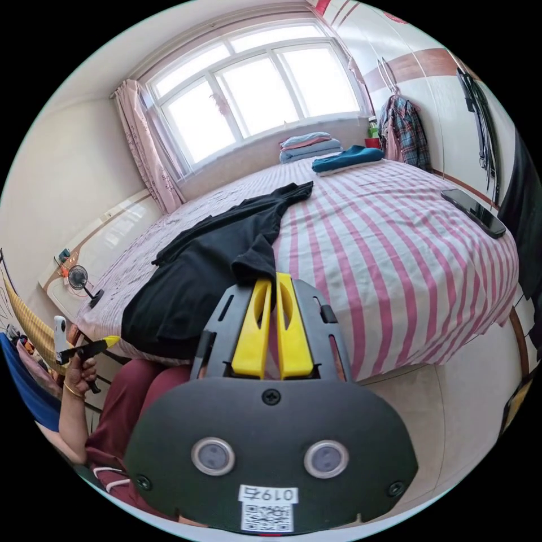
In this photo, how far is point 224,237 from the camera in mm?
506

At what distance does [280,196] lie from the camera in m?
0.634

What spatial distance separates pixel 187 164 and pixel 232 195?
1984mm

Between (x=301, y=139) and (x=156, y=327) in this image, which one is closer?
(x=156, y=327)

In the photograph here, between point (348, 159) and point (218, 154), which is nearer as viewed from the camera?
point (348, 159)

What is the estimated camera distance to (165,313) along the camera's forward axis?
1.121 feet

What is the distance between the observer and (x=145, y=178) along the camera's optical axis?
1.873 meters

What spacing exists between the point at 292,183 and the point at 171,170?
267.8 centimetres

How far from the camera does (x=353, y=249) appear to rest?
0.864 ft

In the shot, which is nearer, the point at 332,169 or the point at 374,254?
the point at 374,254

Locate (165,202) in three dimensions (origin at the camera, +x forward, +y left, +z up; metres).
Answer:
(2.166, 1.821, 1.253)

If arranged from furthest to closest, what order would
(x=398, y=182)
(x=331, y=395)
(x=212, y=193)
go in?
(x=212, y=193)
(x=398, y=182)
(x=331, y=395)

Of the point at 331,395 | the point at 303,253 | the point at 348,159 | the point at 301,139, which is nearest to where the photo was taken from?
the point at 331,395

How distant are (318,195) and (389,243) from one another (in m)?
0.383

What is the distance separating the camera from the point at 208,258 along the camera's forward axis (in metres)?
0.446

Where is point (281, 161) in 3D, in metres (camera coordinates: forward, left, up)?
(1.588, -0.105, 1.352)

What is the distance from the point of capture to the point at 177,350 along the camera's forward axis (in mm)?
307

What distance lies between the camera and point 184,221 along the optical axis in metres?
1.223

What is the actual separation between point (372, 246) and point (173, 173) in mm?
3145

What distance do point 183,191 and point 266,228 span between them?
9.053ft

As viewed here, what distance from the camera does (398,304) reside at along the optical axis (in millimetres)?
187

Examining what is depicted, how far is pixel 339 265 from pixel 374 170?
66.3 cm

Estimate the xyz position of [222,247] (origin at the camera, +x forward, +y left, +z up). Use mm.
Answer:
(455, 148, 88)
